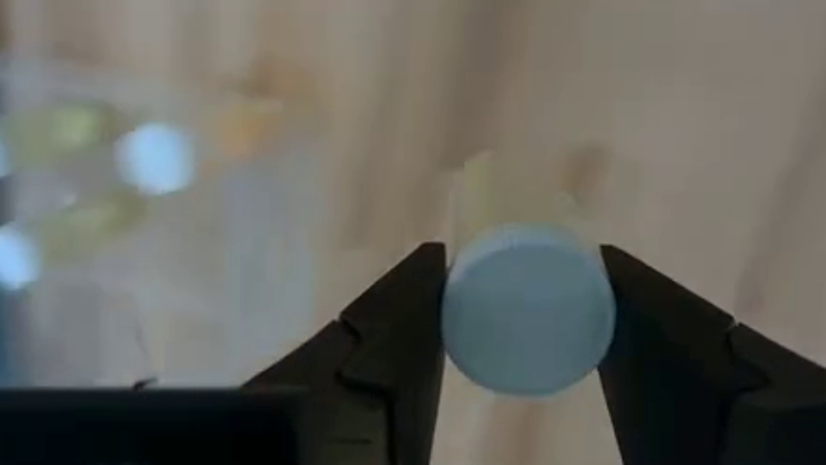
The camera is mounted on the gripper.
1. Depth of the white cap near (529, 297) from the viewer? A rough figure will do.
3 inches
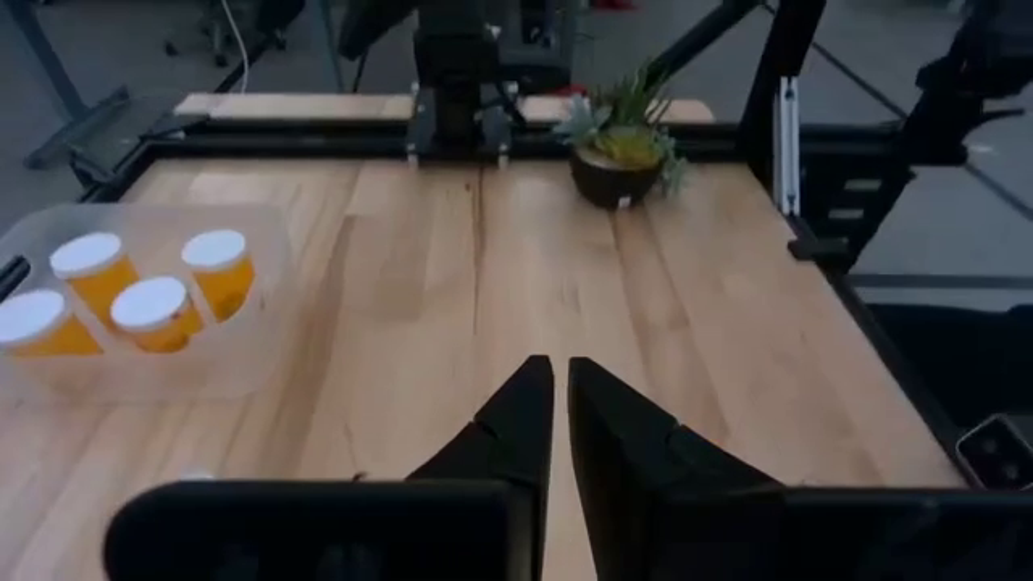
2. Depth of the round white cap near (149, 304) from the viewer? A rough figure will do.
13 inches
